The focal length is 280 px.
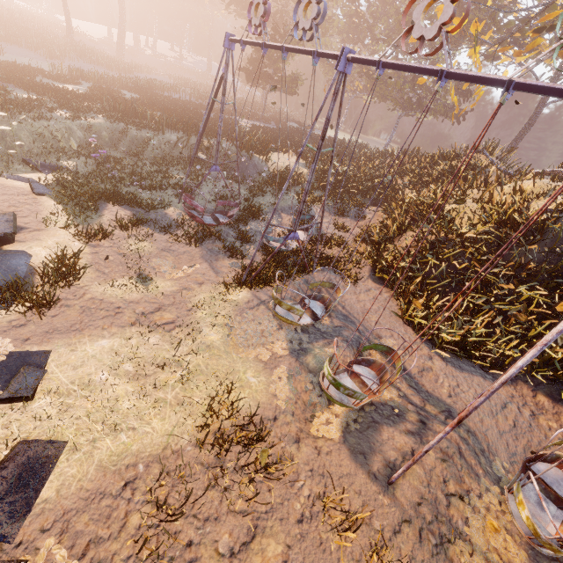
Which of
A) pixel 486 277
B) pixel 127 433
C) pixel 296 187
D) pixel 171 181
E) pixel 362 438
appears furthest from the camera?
pixel 296 187

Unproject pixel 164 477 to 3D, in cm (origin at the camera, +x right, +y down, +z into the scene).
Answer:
(-182, 303, 436)

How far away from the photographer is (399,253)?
11391 millimetres

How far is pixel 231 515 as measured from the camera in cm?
419

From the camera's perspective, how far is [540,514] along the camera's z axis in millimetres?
5293

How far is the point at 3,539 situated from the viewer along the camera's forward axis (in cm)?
344

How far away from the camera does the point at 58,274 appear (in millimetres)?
6707

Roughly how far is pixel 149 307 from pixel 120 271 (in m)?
2.02

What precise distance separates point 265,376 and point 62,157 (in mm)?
14456

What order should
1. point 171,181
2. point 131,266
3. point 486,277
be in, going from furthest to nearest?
point 171,181 → point 486,277 → point 131,266

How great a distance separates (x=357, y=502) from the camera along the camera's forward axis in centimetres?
476

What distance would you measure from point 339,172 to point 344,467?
17.9 m

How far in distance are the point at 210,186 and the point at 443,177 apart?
13627 millimetres

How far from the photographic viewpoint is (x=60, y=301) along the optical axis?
6.56 meters

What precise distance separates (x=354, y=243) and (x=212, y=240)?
23.5 ft

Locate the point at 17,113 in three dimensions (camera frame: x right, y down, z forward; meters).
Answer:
(-12.72, -8.06, 13.55)

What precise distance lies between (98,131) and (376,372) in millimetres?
19011

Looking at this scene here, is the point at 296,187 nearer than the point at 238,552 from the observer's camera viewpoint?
No

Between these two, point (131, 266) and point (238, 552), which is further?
point (131, 266)

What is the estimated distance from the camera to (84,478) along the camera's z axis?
4105 millimetres

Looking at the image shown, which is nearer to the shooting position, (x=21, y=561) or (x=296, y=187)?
(x=21, y=561)

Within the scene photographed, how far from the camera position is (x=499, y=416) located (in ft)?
23.7

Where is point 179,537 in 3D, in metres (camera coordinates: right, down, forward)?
(-1.41, 3.51, 3.86)
